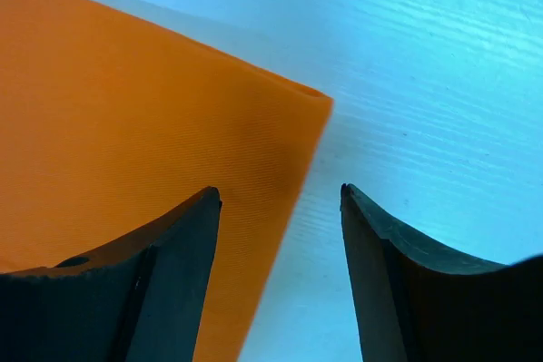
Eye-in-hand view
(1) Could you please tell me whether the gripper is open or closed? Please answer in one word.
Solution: Open
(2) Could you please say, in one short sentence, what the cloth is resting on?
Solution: The cloth is on a pale surface with a faint wood-like grain.
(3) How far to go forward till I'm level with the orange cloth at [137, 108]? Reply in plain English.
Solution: 5.9 centimeters forward.
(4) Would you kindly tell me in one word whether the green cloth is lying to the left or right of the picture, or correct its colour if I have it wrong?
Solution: Orange
